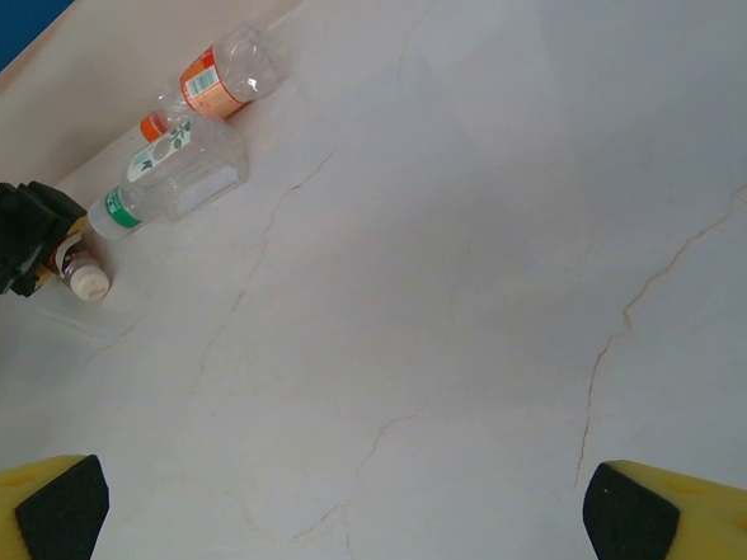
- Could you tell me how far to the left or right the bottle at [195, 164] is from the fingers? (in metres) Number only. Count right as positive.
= -0.124
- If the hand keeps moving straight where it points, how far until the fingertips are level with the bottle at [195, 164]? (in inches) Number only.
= 13.9
